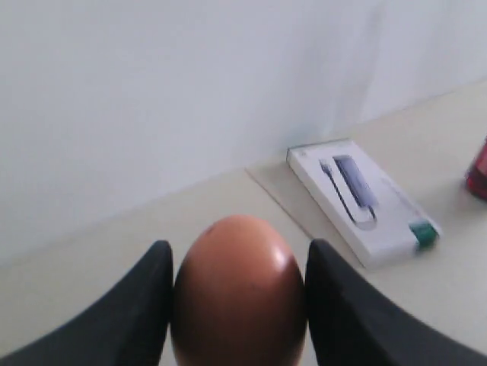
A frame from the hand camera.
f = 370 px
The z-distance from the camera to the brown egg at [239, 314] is 9.5 cm.
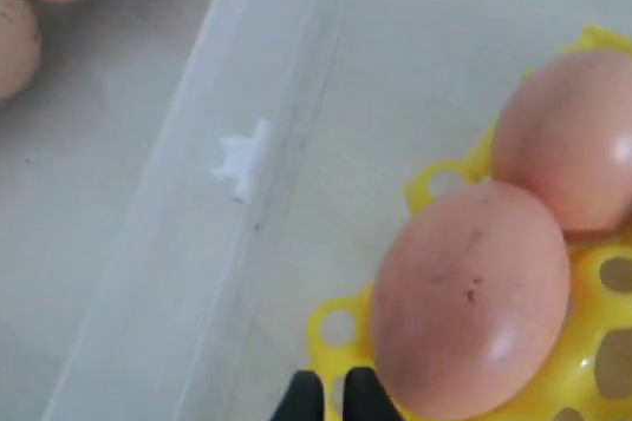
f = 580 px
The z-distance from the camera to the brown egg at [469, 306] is 12.0 cm.
